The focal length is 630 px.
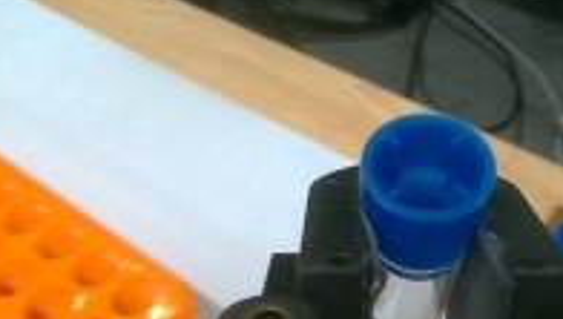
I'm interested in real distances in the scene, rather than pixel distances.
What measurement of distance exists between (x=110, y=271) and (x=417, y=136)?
7.97 inches

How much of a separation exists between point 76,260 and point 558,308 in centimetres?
22.1

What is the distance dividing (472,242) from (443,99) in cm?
145.0

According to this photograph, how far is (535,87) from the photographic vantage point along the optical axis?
59.20 inches

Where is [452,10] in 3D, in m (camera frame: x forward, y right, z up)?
(1.779, 0.496, 0.431)

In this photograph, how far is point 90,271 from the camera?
26.0 cm

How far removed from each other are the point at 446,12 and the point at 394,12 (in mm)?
194

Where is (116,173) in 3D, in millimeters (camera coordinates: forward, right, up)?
(367, -93, -9)

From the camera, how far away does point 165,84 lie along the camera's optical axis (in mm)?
431

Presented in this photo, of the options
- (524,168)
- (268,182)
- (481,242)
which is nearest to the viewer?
(481,242)

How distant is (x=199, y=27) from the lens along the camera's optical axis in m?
0.52

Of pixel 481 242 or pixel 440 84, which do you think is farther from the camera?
pixel 440 84

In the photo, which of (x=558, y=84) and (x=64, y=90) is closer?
(x=64, y=90)

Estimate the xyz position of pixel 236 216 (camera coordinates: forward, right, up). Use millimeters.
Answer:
(340, -23, -31)

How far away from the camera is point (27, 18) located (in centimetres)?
49.6

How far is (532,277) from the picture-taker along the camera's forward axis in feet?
0.23

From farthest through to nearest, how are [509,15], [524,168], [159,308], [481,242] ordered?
[509,15]
[524,168]
[159,308]
[481,242]

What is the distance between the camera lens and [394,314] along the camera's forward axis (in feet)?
0.30

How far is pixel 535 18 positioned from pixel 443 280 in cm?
184.5

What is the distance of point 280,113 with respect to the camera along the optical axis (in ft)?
1.44

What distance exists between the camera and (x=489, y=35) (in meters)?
1.68

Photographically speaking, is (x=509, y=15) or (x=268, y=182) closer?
(x=268, y=182)

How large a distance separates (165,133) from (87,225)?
13.0 cm
